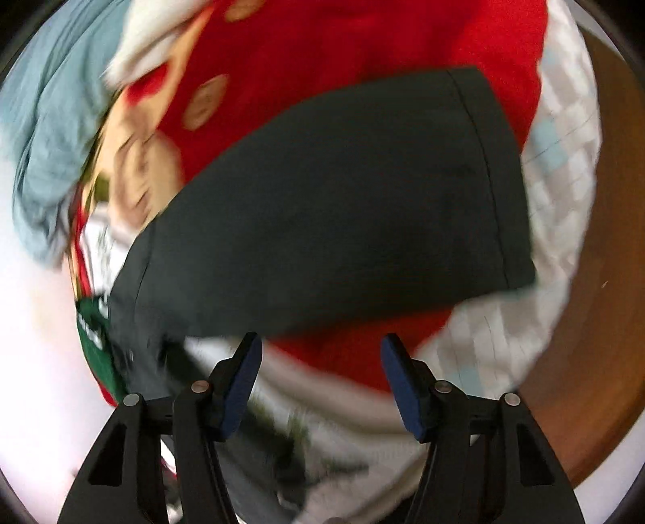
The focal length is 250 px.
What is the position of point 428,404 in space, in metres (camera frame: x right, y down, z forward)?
(0.033, 0.040, 0.064)

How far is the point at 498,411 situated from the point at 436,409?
23 millimetres

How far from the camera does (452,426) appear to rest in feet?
0.165

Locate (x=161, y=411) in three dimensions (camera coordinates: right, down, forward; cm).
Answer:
(-5.2, 4.5, 5.8)

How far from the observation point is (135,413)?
1.98 inches

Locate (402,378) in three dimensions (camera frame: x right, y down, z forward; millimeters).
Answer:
(28, 37, 78)

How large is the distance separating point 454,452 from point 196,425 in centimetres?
6.7

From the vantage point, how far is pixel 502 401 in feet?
0.186

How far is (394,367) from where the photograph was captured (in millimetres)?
87

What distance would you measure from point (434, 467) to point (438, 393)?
0.027 metres

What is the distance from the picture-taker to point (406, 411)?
6.9cm

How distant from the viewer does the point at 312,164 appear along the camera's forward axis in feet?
0.337

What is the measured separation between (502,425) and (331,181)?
0.112 meters

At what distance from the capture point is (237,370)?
80mm

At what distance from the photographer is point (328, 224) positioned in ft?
0.345

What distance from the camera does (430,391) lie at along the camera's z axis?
0.067 meters
